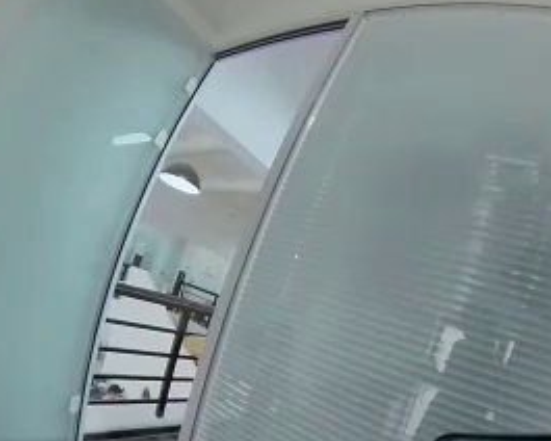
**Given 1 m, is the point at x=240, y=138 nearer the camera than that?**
No

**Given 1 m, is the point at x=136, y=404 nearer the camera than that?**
No

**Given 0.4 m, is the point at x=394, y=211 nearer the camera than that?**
No

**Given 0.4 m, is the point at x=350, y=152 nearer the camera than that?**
No

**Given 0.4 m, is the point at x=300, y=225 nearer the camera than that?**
No

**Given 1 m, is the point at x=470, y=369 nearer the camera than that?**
Yes

